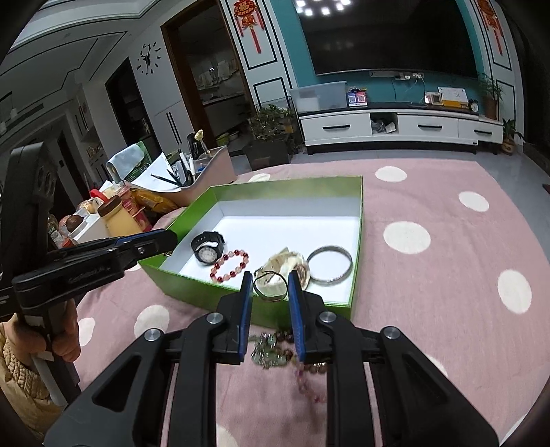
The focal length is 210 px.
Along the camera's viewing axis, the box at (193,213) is 352 mm out.
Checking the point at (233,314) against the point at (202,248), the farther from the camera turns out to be the point at (202,248).
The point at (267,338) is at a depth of 182 mm.
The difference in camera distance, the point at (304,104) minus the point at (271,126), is -284 mm.
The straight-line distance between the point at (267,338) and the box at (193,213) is 251 mm.
